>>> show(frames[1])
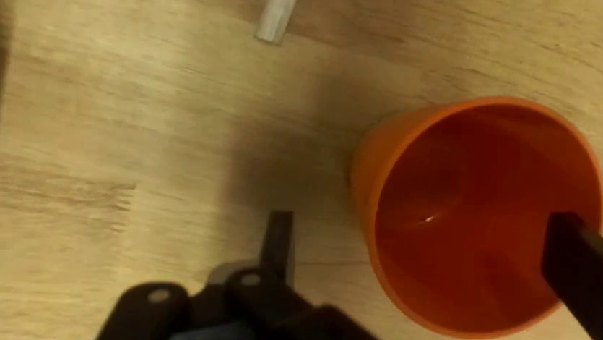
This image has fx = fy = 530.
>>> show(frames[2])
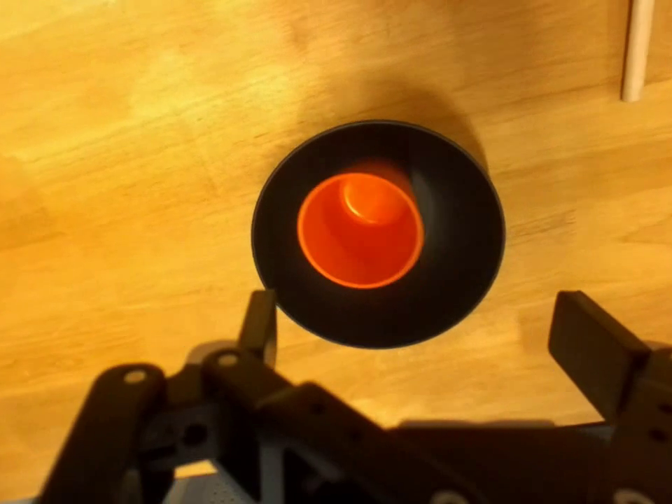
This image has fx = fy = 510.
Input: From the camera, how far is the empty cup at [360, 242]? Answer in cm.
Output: Depth: 38.9 cm.
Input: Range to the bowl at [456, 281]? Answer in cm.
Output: Somewhere near 38.9 cm.
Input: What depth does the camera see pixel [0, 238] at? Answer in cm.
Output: It's about 44.6 cm away.
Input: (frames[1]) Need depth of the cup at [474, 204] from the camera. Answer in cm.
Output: Estimated at 22.5 cm.
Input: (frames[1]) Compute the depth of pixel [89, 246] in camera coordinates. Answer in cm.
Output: Roughly 23.2 cm from the viewpoint.
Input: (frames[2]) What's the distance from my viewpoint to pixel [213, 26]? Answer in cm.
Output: Approximately 35.4 cm.
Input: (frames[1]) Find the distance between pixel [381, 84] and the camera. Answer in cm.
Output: Depth: 23.1 cm.
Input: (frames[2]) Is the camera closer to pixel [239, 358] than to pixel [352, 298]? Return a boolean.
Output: True
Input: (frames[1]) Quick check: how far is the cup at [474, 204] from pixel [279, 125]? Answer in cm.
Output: Roughly 9.1 cm in a straight line.
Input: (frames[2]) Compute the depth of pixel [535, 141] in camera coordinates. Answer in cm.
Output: I'd say 37.3 cm.
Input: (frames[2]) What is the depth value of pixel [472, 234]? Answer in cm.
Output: Close to 37.7 cm.
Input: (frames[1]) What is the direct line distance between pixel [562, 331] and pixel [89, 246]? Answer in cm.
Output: 23.2 cm
